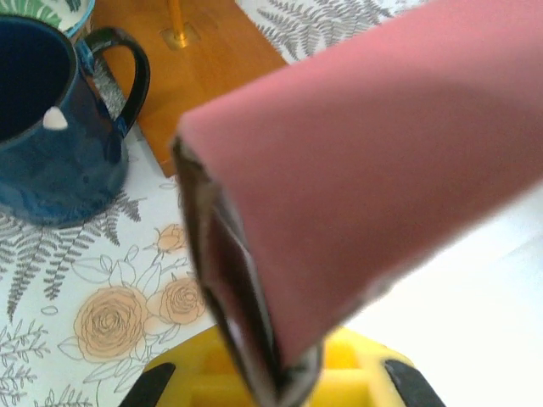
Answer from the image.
Query: If a sensor reports each object's distance from the lens in meters, which reading would be lower, the wooden block located at (226, 54) or the dark blue mug?
Result: the dark blue mug
Query: With pixel rows counted downward from the top edge, which has the smaller row number, the wooden block located at (226, 54) or the dark blue mug?
Result: the wooden block
Query: If the photo is revealed on screen with a downward wipe, which of the dark blue mug or the wooden block located at (226, 54) shows up first?
Result: the wooden block
Query: Suppose a depth sensor read the dark blue mug as exactly as far away as the wooden block located at (226, 54), and the reading for the wooden block located at (226, 54) was accurate. Was the reading for the dark blue mug too low or too high?
Result: too high
Query: From the camera's view, the wooden block located at (226, 54) is on which side of the dark blue mug: right or left?
Result: right
Query: Mirror the photo across its vertical centre line. From the dark blue mug, which way is the wooden block located at (226, 54) now, left or right?
Result: left
